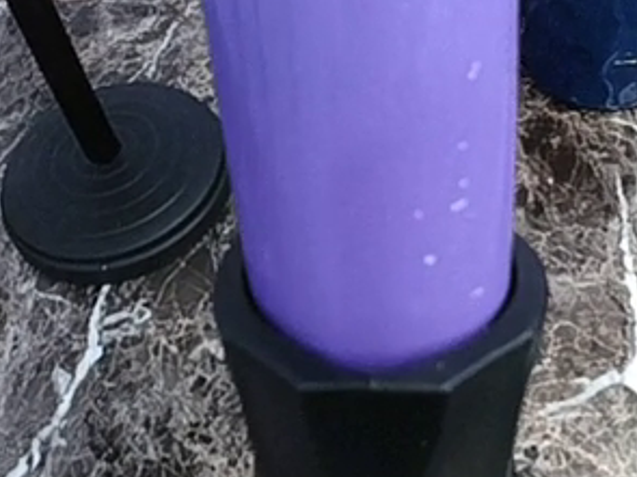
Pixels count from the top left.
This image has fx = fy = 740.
Q: From where the camera stands, is pixel (584, 344) or pixel (538, 11) closer? Tell me briefly.
A: Should be pixel (584, 344).
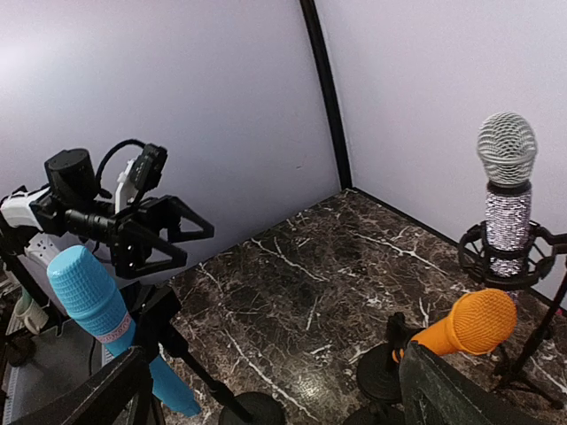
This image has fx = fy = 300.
Q: From where the camera stands, is pixel (406, 81) or pixel (235, 51) closer? Tell me briefly.
A: Should be pixel (406, 81).
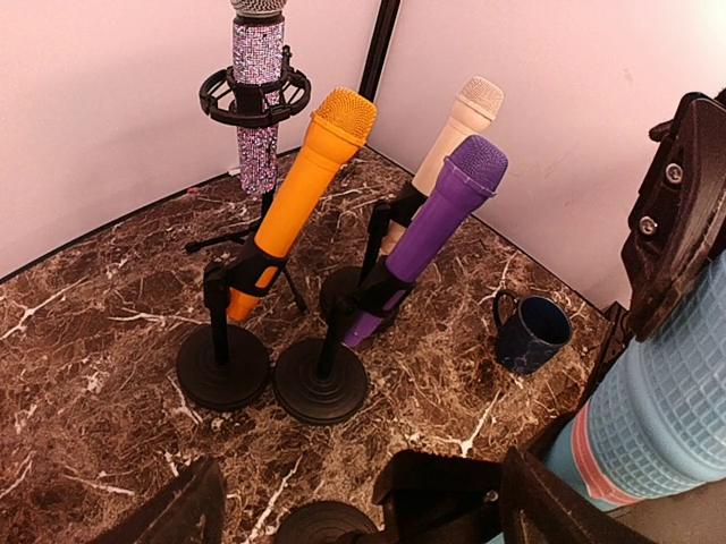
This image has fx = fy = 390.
Q: From where the camera stands, is pixel (526, 187) or pixel (444, 449) closer? Tell me briefly.
A: Should be pixel (444, 449).
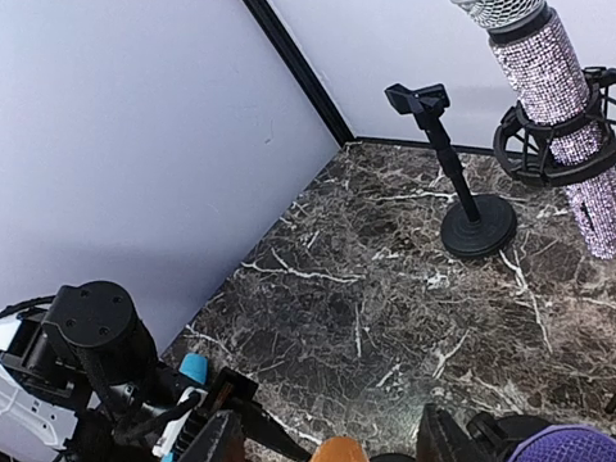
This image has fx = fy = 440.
Q: From where the camera stands, is pixel (112, 306) or pixel (372, 259) closer? Tell me briefly.
A: Should be pixel (112, 306).
